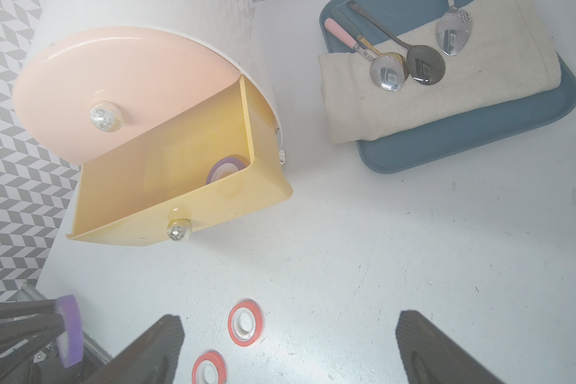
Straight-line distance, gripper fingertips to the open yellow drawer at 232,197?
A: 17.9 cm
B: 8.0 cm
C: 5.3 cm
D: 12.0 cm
D
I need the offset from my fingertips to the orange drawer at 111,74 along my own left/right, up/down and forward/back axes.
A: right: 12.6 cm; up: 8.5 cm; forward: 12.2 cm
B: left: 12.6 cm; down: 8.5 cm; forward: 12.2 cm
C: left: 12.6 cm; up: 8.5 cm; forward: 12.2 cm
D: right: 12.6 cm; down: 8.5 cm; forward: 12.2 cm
C
